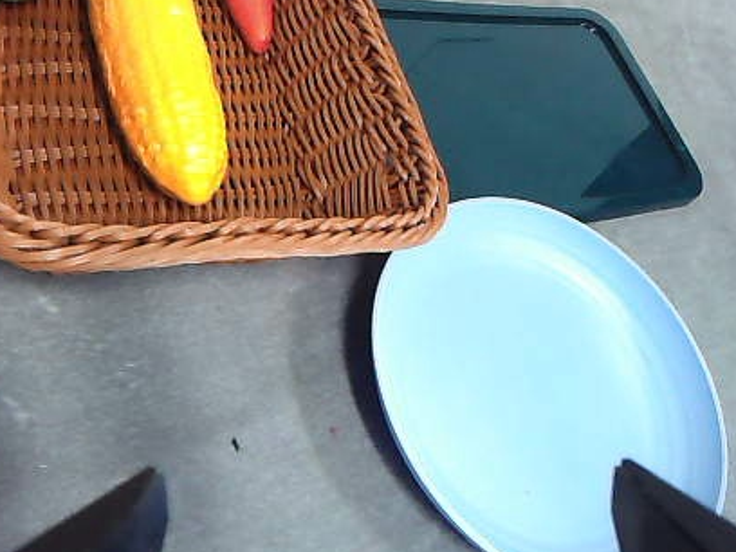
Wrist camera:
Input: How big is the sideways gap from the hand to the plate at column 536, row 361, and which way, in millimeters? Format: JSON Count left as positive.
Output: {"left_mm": -73}
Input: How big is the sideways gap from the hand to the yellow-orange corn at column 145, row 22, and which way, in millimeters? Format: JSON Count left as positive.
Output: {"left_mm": 102}
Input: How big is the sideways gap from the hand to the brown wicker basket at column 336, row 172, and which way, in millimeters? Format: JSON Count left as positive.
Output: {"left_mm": 27}
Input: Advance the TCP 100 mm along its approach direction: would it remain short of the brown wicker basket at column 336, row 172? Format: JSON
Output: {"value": true}
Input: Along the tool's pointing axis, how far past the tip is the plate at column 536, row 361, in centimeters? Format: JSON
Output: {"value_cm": 27.5}
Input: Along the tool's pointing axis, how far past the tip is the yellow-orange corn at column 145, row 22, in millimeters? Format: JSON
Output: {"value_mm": 247}
